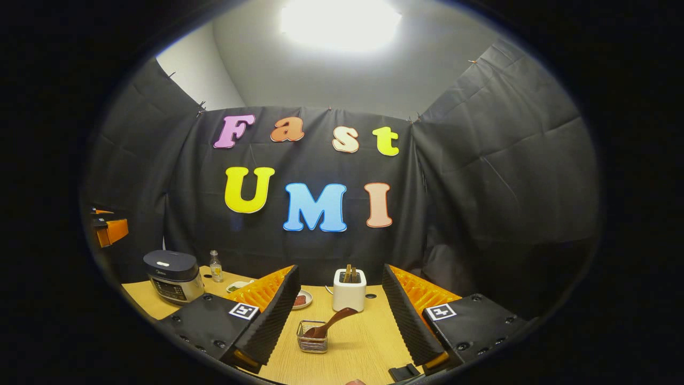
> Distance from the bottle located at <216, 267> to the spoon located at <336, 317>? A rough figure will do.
69 cm
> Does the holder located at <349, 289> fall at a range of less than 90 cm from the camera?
Yes
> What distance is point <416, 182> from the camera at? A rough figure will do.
108 cm
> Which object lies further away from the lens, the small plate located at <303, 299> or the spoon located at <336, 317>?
The small plate
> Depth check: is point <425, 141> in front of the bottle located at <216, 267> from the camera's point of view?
No
